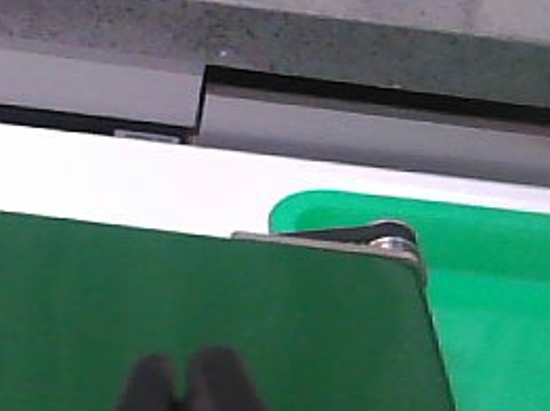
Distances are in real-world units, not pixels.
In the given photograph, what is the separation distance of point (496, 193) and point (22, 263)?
0.333 m

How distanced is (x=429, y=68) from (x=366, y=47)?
3.8 centimetres

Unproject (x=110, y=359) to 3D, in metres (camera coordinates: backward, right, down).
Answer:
(-0.346, -0.055, 0.052)

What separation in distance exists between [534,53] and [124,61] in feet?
0.747

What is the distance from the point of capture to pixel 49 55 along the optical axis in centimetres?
57.8

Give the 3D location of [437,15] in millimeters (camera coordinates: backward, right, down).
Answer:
(-588, 91, -107)

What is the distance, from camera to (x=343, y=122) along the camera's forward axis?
617mm

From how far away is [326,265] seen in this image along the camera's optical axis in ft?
1.349

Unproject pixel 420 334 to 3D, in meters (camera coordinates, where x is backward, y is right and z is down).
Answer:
(-0.386, 0.052, 0.047)

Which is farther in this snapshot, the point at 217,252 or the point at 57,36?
the point at 57,36

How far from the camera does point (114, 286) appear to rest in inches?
14.85

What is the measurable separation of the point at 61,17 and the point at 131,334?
0.845ft

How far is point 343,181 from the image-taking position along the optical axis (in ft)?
1.996

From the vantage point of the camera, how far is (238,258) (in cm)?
40.5

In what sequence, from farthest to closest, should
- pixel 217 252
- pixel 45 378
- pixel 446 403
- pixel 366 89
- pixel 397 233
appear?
pixel 366 89 → pixel 397 233 → pixel 217 252 → pixel 446 403 → pixel 45 378

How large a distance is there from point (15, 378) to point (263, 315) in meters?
0.094

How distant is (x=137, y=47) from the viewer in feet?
1.873

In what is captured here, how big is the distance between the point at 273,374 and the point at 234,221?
207 mm

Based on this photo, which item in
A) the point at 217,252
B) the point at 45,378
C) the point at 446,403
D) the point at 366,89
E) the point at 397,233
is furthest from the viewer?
the point at 366,89

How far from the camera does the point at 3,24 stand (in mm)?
558

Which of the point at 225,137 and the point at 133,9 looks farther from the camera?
the point at 225,137

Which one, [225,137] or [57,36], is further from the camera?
[225,137]

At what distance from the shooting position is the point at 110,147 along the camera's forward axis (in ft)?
1.949
